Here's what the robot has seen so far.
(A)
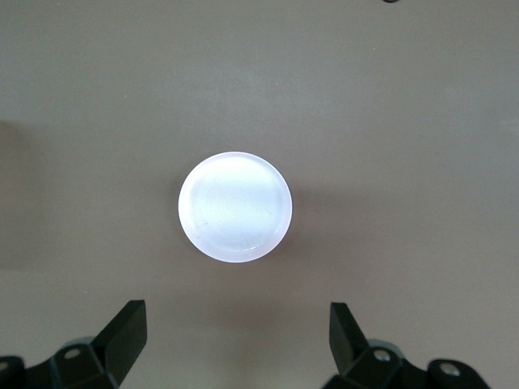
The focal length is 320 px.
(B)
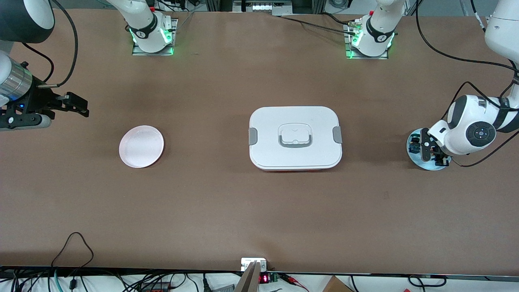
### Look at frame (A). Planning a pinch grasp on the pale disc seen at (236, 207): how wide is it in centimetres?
18.4

